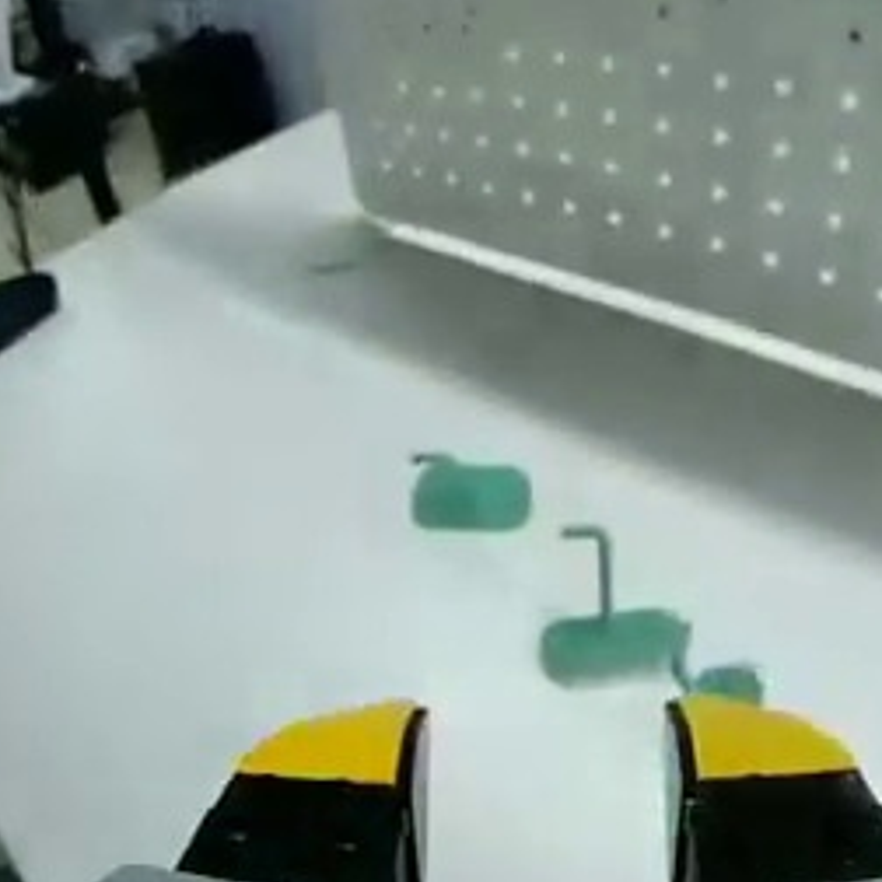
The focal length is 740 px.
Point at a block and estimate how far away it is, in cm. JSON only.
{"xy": [470, 498], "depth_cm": 26.7}
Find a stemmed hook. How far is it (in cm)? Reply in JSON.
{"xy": [614, 638], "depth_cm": 22.0}
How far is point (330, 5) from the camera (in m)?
0.37
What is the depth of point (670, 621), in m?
0.23
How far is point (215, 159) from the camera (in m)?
2.42
